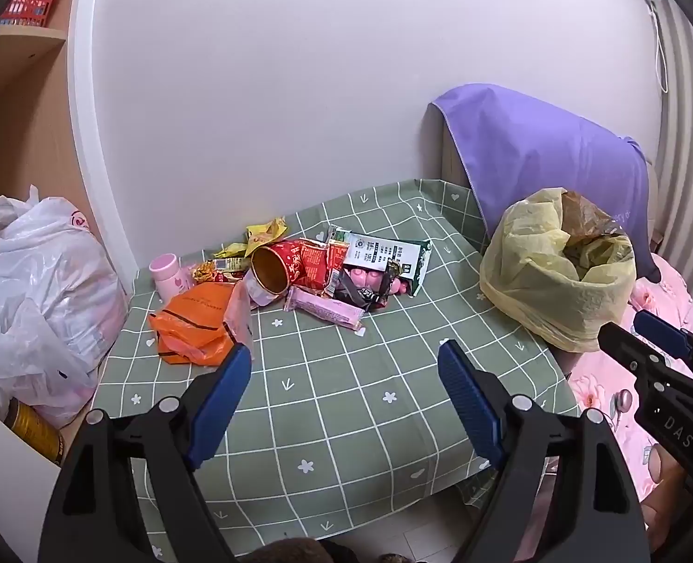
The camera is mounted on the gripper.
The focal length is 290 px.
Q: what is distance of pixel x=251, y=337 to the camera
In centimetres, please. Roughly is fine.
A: 32 centimetres
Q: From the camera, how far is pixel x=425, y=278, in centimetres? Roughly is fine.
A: 42 centimetres
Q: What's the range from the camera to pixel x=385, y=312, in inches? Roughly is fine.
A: 15 inches
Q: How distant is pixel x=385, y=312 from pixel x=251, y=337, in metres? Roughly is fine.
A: 0.18 metres
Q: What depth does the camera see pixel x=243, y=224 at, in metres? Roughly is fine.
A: 0.47 metres
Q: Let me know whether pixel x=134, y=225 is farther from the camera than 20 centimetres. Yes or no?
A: yes
